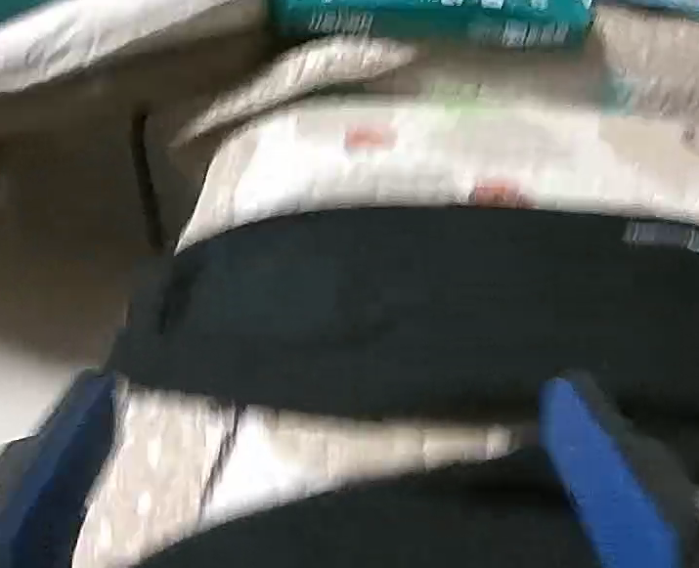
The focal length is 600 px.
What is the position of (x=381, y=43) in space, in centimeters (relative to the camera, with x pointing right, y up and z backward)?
(3.3, 23.5, -55.8)

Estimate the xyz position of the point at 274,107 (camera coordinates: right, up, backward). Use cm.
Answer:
(-7.0, 16.4, -54.1)

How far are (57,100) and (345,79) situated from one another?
11.01 inches

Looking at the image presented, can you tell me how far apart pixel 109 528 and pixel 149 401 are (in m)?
0.084

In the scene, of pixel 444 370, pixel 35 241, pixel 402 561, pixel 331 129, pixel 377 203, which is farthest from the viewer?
pixel 35 241

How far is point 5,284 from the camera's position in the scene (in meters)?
0.830

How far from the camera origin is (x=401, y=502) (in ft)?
0.852

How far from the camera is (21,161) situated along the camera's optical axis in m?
1.071

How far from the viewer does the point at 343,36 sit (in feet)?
1.827

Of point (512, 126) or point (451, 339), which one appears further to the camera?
point (512, 126)

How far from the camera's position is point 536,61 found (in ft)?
1.878

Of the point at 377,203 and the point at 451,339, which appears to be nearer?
the point at 451,339

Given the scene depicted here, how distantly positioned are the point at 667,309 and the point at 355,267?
202mm

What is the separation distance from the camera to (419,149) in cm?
49.2

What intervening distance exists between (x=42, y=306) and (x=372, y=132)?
58.2 cm

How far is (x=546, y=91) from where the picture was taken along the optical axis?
576mm

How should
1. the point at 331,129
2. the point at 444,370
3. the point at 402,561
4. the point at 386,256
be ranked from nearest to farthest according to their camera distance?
1. the point at 402,561
2. the point at 444,370
3. the point at 386,256
4. the point at 331,129

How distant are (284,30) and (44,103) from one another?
0.250 metres

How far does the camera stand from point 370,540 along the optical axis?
25.6 centimetres

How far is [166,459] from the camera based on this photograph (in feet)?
1.013

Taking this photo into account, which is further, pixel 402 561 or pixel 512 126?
pixel 512 126

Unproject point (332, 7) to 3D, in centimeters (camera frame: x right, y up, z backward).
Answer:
(-1.5, 26.8, -54.1)

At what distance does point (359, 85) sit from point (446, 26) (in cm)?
10.5
